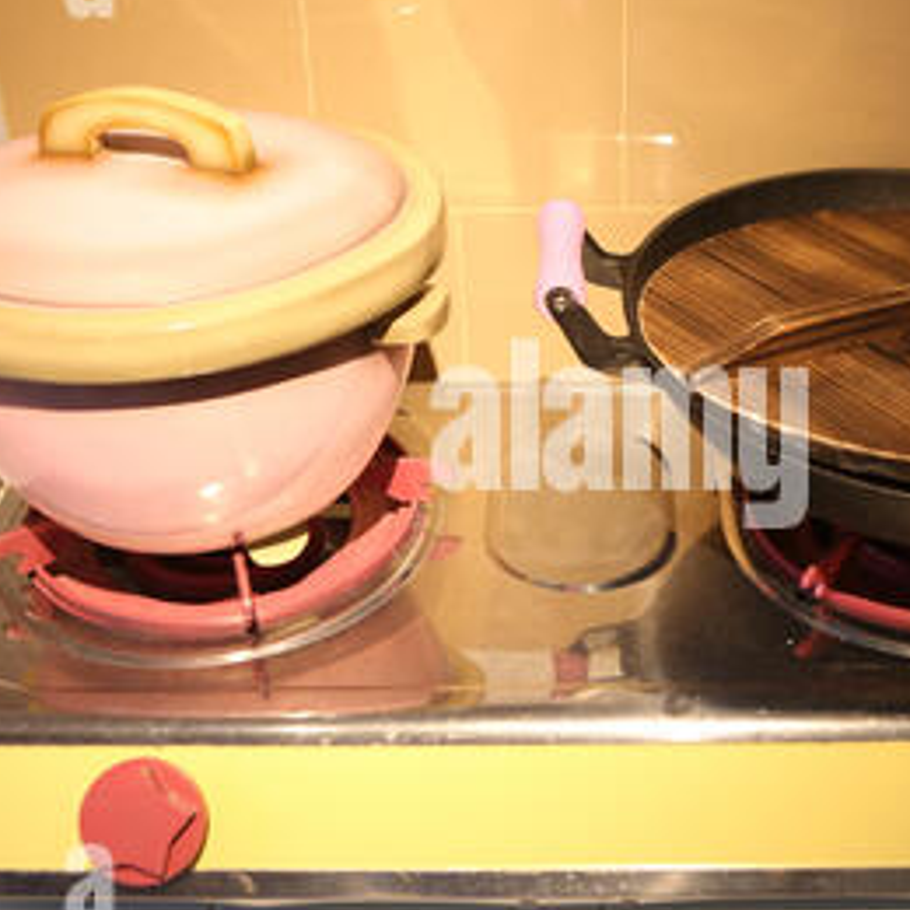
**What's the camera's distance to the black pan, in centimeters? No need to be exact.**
approx. 98 centimeters

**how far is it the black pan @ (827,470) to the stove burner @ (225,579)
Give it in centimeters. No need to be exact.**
approx. 34 centimeters

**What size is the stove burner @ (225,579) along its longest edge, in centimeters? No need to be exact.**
approx. 21 centimeters

